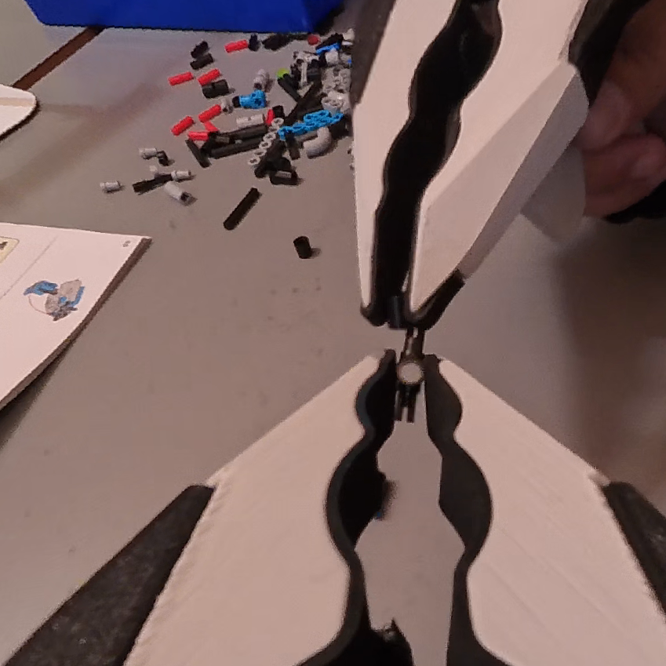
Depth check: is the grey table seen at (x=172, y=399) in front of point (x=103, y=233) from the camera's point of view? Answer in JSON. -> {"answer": true}
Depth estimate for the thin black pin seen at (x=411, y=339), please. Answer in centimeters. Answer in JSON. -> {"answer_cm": 14.6}
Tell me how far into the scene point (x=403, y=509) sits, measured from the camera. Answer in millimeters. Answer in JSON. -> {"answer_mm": 213}
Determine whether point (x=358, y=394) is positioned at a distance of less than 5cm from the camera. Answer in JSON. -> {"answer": false}
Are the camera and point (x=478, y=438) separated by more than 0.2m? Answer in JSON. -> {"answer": false}
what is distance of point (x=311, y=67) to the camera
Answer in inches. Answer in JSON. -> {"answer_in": 17.4}
